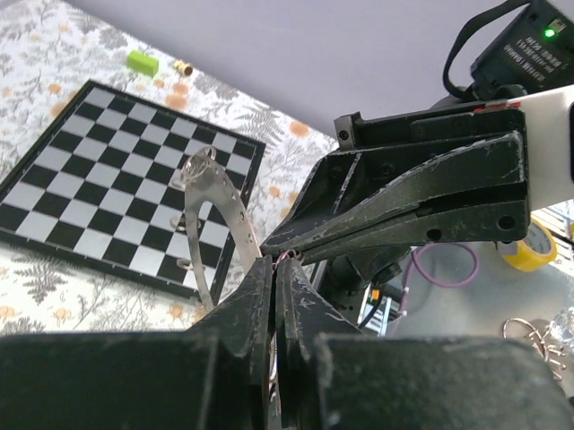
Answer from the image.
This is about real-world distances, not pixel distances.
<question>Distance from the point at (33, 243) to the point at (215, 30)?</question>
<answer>Just about 492 mm.</answer>
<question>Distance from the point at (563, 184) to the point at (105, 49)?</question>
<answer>Just about 780 mm.</answer>
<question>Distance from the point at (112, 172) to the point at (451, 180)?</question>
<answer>Just about 507 mm.</answer>
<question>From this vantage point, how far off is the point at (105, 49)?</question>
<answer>Around 724 mm.</answer>
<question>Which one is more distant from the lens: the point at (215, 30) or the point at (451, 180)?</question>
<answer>My answer is the point at (215, 30).</answer>
